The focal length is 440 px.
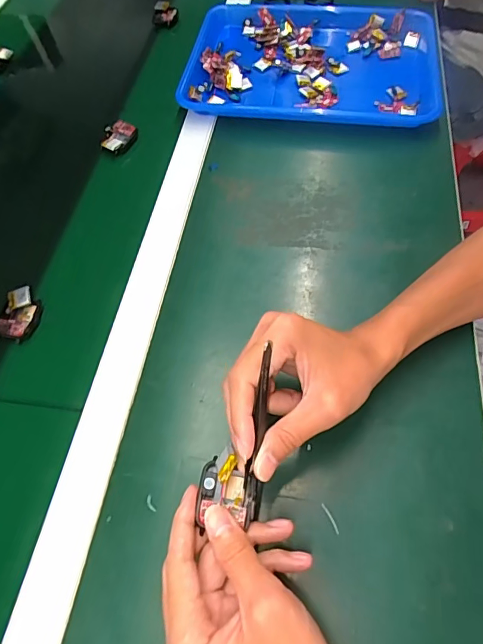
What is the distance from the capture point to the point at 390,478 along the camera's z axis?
1.141ft

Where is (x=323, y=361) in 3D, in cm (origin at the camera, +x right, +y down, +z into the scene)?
(5.5, 2.6, 29.5)

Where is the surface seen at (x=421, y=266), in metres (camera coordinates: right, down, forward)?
(0.183, -0.057, 0.434)

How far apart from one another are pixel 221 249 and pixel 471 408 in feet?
0.92

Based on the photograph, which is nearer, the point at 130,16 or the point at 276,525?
the point at 276,525

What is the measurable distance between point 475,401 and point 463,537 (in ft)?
0.35

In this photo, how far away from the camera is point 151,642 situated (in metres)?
0.32

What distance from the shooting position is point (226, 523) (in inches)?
11.43

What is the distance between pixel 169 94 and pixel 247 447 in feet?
2.51

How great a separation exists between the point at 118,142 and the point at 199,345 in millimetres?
298

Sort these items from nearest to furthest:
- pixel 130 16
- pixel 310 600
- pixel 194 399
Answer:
pixel 310 600
pixel 194 399
pixel 130 16

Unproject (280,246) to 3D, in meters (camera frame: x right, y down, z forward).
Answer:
(0.042, -0.081, 0.460)

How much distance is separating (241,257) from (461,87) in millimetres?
702

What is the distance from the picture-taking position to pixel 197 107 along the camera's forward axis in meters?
0.54

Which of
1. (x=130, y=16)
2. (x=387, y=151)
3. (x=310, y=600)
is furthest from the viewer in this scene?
(x=130, y=16)

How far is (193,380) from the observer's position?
15.86 inches

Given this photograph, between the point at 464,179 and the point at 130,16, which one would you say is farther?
the point at 464,179

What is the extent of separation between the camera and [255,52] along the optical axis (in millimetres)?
609

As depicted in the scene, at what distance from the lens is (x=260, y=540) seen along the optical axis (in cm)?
30.4

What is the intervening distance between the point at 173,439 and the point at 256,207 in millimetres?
263

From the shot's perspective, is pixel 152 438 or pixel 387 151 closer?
pixel 152 438

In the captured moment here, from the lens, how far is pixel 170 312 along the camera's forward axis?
43.8cm

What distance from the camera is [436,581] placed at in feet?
1.04
